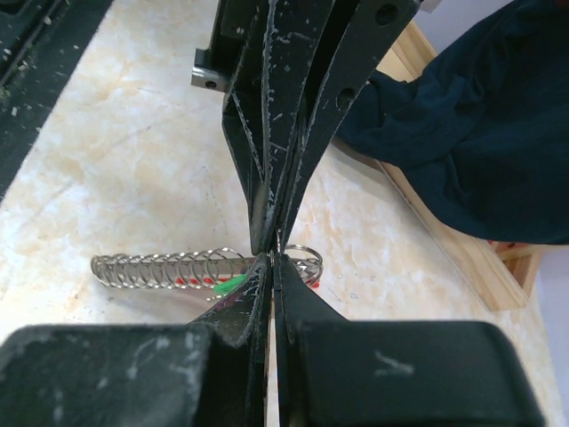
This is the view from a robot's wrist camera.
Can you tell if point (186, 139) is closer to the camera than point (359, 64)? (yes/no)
No
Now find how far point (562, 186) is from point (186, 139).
Around 35.0 cm
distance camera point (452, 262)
Around 46.7 cm
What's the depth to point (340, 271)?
Around 36.6 cm
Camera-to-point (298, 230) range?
Around 35.5 cm
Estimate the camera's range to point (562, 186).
Around 31.7 cm
